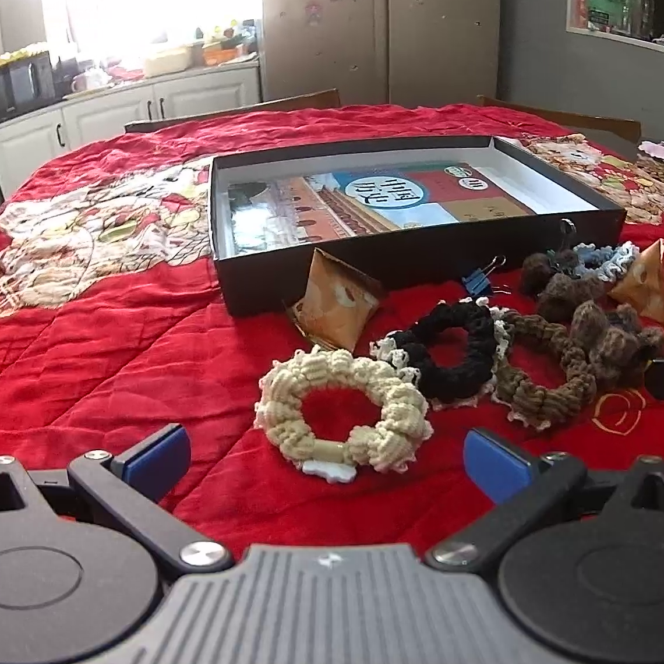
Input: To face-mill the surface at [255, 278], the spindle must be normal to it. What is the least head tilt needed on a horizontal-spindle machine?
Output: approx. 3 deg
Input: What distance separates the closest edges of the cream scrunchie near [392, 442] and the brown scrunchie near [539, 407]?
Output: approx. 4.1 cm
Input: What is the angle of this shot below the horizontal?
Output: approx. 41 deg
